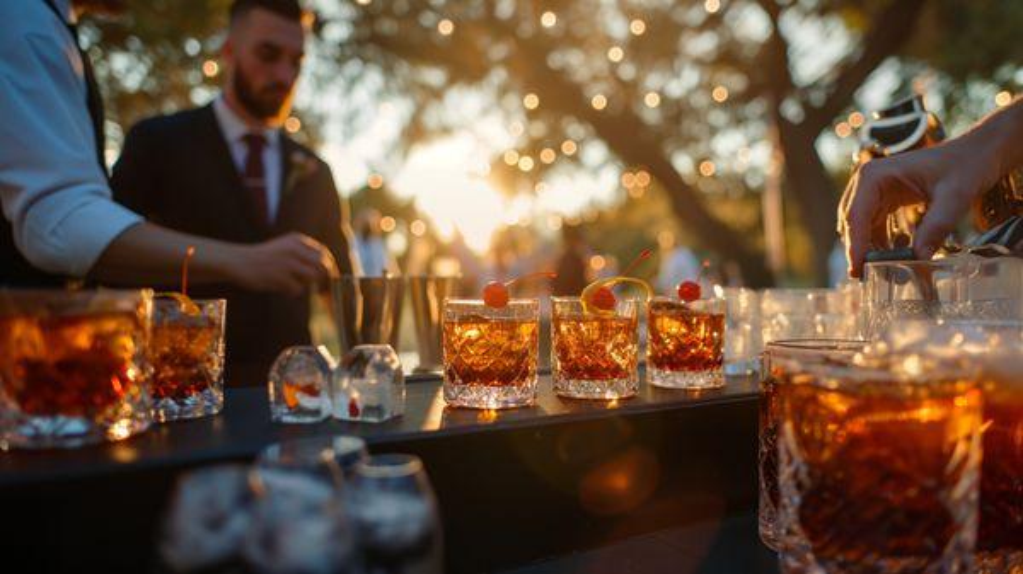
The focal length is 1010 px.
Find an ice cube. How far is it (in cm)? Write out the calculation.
Pixel: (369, 385)
Edge pixels: (357, 419), (382, 344)
Size in the image = √((382 - 357)² + (419 - 344)²) = 79 px
Real size ≈ 5.8 cm
Distance = focal length · real size / size in the image = 1010 · 5.8 / 79 = 74.2 cm
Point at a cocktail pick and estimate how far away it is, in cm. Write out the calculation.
Pixel: (502, 288)
Edge pixels: (483, 300), (553, 271)
Size in the image = √((553 - 483)² + (300 - 271)²) = 76 px
Real size ≈ 6.2 cm
Distance = focal length · real size / size in the image = 1010 · 6.2 / 76 = 82.4 cm
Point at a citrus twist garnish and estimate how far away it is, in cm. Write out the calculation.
Pixel: (606, 297)
Edge pixels: (583, 302), (648, 283)
Size in the image = √((648 - 583)² + (302 - 283)²) = 68 px
Real size ≈ 5.7 cm
Distance = focal length · real size / size in the image = 1010 · 5.7 / 68 = 84.7 cm
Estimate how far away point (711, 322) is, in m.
0.91
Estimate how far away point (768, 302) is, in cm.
110.8
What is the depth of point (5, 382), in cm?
63.9
